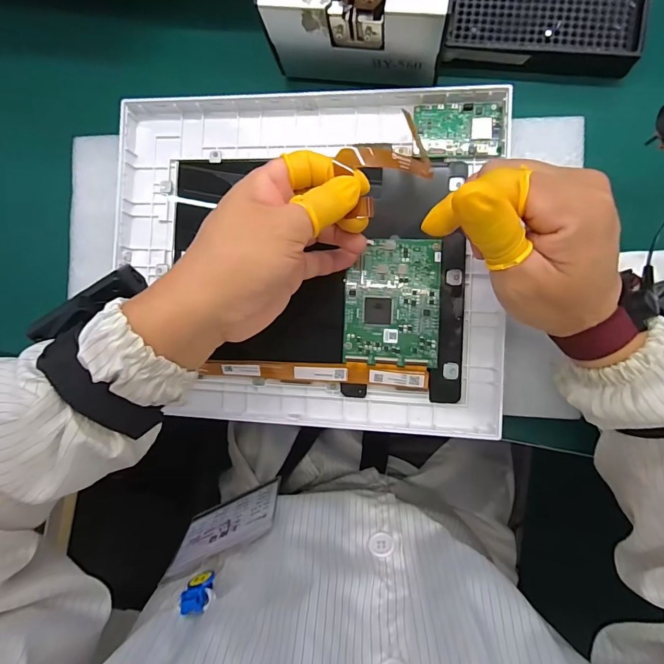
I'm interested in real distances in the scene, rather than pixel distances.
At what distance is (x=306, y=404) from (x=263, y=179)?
173 millimetres

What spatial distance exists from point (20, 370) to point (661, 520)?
1.199 ft

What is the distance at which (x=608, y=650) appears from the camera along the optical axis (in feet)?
0.962

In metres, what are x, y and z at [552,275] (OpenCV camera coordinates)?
(0.107, -0.028, 0.193)

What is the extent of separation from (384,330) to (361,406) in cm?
6.2

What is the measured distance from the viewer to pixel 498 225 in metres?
0.183

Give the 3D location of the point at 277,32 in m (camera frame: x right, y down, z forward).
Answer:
(-0.038, -0.211, 0.273)

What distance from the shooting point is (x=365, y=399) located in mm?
311

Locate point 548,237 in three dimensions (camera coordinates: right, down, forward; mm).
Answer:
(103, -45, 190)

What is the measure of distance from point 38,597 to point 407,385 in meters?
0.257

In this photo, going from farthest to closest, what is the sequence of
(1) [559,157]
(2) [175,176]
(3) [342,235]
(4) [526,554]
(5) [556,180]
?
(4) [526,554] > (2) [175,176] > (1) [559,157] > (3) [342,235] > (5) [556,180]

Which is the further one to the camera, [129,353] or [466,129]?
[466,129]

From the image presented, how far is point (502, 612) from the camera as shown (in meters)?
0.262

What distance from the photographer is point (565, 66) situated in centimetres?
29.4

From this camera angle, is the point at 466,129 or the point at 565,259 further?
the point at 466,129

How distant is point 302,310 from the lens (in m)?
0.423

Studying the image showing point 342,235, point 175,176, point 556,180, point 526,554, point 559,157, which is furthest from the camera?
point 526,554

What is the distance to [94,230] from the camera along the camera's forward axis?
350 millimetres

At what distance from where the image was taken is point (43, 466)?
203mm

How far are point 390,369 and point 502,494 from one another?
1.016ft

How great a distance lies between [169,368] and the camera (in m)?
0.213

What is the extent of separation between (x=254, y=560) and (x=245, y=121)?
344mm

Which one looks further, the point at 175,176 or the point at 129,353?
the point at 175,176
